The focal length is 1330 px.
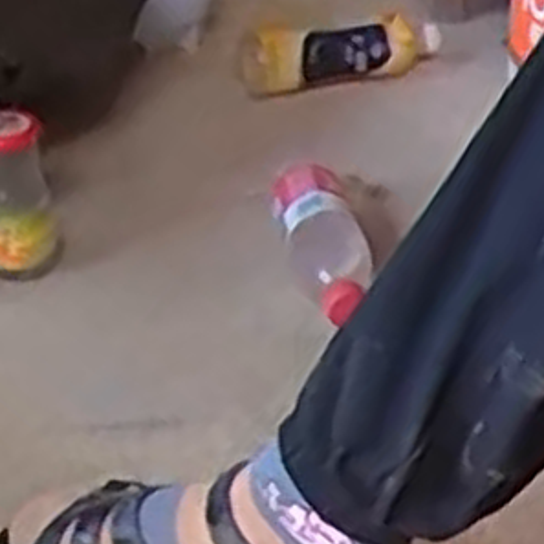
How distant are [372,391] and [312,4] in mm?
932

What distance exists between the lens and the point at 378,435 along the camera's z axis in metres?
0.598

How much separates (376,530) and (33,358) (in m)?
0.413

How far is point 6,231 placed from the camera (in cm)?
103.9

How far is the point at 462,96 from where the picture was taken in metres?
1.428

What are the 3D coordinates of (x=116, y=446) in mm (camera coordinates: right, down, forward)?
(-102, 114, 870)

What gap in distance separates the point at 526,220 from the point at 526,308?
3.6cm

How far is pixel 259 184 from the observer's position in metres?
1.267

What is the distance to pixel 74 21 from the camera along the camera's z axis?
3.724 feet

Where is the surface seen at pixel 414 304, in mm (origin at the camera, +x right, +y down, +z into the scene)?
(62, 14, 577)

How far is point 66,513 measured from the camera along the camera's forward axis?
73.5 cm

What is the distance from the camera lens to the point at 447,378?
0.580 meters

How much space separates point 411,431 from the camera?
0.590 meters

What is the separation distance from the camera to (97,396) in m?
0.909

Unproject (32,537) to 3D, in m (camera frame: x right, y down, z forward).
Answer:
(-0.132, 0.147, 0.732)
